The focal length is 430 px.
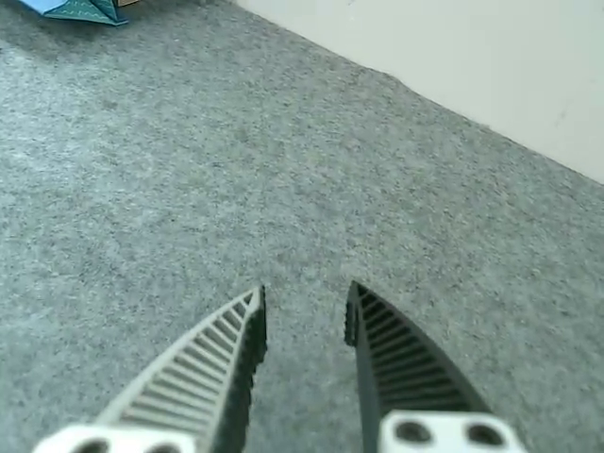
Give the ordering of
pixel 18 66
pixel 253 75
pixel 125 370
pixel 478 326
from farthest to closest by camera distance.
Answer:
pixel 253 75
pixel 18 66
pixel 478 326
pixel 125 370

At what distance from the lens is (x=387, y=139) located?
362 mm

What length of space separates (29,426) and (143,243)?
0.319ft

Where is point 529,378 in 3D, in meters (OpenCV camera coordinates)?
(0.129, 0.086, 0.241)

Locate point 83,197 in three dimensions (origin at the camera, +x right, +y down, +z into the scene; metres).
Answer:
(-0.121, -0.016, 0.240)

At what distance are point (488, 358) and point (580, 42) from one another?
285 mm

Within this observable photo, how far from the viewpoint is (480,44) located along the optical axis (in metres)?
0.387

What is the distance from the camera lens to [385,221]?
0.294 m

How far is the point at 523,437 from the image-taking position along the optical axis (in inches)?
8.50

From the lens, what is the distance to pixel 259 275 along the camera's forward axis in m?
0.237

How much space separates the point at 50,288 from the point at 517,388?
246mm

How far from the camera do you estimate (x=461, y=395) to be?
3.29 inches

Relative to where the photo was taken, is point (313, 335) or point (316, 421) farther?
point (313, 335)

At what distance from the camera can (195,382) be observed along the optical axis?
0.091 meters

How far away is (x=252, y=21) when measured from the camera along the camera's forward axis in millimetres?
440

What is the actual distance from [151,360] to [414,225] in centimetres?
19.2

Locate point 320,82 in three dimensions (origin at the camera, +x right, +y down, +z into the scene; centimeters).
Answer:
(1.9, -13.3, 39.4)

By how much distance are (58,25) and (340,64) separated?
9.80 inches

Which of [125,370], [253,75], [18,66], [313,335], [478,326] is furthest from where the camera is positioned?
[253,75]

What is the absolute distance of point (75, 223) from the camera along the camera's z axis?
228 millimetres

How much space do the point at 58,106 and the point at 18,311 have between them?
15.2cm

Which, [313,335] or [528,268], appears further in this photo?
[528,268]

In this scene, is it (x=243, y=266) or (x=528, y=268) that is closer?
(x=243, y=266)
